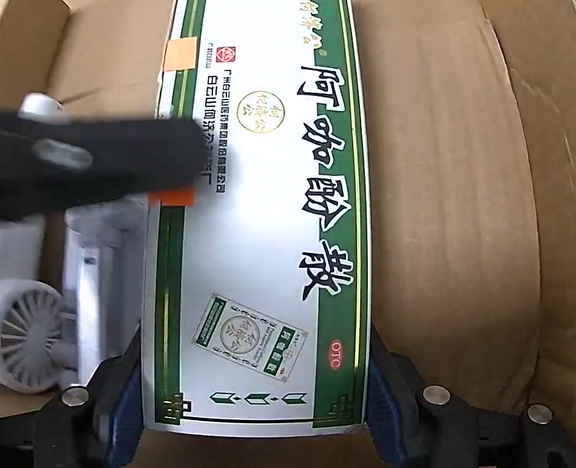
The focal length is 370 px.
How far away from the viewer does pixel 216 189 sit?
10.7cm

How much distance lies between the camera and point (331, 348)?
9.9cm

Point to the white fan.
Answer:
(6, 338)

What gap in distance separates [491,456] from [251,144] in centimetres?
10.9

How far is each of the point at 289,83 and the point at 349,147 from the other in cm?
2.8

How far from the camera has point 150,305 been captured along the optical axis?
0.098 m

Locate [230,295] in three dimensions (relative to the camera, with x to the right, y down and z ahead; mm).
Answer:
(-15, 17, 100)

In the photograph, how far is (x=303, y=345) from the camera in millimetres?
99

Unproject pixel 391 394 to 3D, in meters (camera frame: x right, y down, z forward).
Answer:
(0.027, 0.041, 0.087)

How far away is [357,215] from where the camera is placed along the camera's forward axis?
10.2 centimetres

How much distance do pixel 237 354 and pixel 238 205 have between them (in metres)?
0.042

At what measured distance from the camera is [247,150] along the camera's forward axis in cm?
10.9

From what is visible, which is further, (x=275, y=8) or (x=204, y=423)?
(x=275, y=8)

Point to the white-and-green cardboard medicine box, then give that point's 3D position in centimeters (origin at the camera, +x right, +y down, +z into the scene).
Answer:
[255,192], at (-0.9, -1.2, 10.8)

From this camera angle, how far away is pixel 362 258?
0.322 feet

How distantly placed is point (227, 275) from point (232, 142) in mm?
40

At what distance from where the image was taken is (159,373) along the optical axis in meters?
0.094
